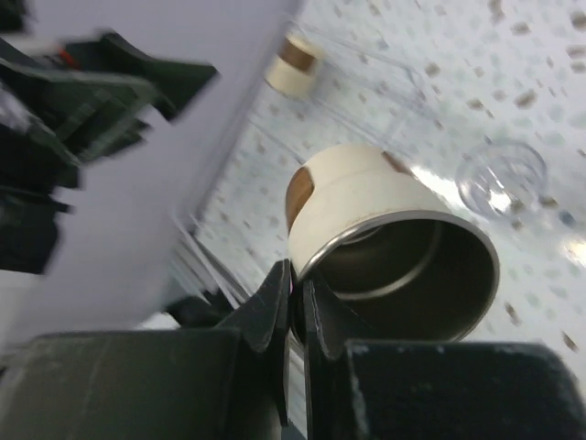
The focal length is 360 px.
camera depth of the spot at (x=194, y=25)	64 centimeters.
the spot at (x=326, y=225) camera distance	12 centimeters.
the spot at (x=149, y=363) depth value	3 centimeters.
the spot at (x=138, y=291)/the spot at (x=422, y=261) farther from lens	The spot at (x=138, y=291).
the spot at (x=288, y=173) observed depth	67 centimeters.
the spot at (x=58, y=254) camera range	67 centimeters.
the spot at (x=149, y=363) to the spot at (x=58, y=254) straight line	78 centimeters.
